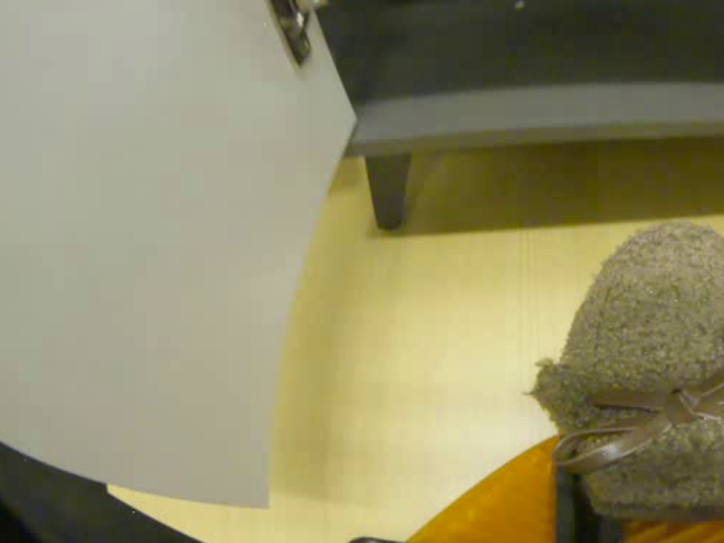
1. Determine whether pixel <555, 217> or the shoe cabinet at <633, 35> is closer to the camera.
Looks like the shoe cabinet at <633, 35>.
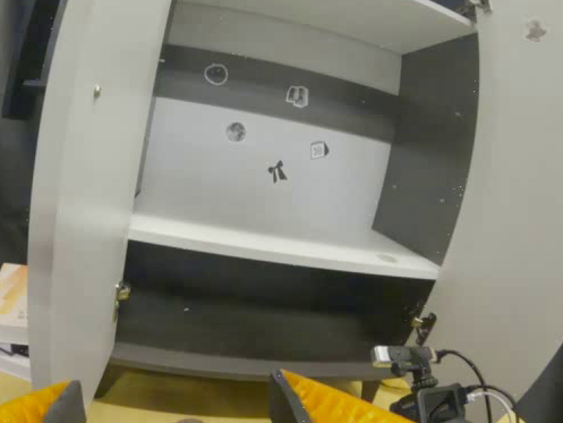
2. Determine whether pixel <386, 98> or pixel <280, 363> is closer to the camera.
Looks like pixel <280, 363>.
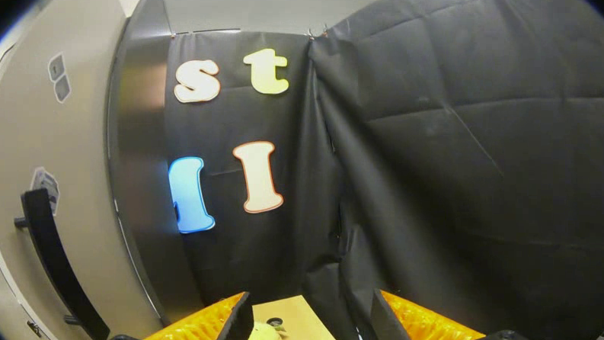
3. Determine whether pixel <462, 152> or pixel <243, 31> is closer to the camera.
Looks like pixel <462, 152>.
